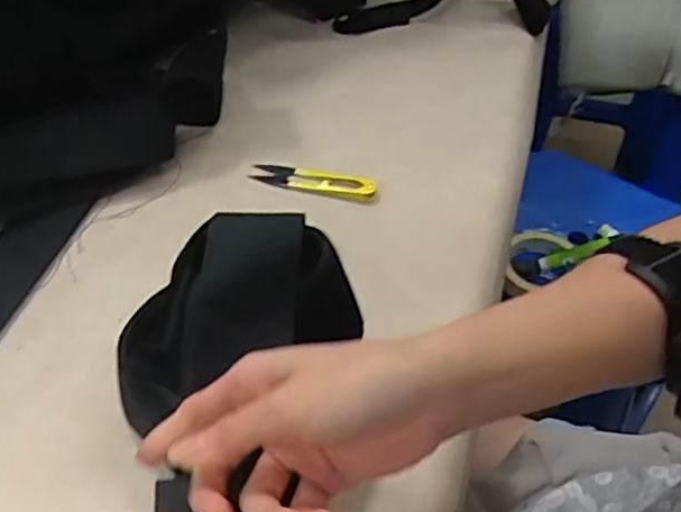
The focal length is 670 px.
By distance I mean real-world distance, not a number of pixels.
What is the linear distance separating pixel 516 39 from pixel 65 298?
0.504m

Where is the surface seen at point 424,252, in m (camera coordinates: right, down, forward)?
(0.062, -0.003, 0.506)

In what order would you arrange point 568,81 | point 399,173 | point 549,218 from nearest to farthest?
point 399,173, point 549,218, point 568,81

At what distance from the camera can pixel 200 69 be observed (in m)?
0.564

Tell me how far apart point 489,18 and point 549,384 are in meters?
0.500

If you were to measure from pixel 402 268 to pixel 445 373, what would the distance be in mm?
213

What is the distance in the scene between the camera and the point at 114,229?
1.651 ft

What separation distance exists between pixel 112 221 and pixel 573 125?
4.407 ft

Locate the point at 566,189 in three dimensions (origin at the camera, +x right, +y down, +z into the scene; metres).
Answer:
(0.315, -0.094, 0.968)

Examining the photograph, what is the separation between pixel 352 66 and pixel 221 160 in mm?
184

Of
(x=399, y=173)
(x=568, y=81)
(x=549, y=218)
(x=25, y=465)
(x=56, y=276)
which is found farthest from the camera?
(x=568, y=81)

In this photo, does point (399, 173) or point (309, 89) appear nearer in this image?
point (399, 173)

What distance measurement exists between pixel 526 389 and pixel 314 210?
0.859 ft

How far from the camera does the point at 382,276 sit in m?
0.485

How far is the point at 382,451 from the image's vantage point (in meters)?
0.291

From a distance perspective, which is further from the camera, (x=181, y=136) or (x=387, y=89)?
(x=387, y=89)

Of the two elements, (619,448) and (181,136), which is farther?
(181,136)

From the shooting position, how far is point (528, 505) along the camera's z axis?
0.478m

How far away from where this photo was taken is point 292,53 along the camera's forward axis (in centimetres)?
66.3

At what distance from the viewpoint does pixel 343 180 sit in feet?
1.754

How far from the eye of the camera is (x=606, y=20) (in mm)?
1115

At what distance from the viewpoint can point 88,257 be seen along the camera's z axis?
19.08 inches

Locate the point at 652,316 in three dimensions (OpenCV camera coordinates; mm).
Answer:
(148, 28, 330)
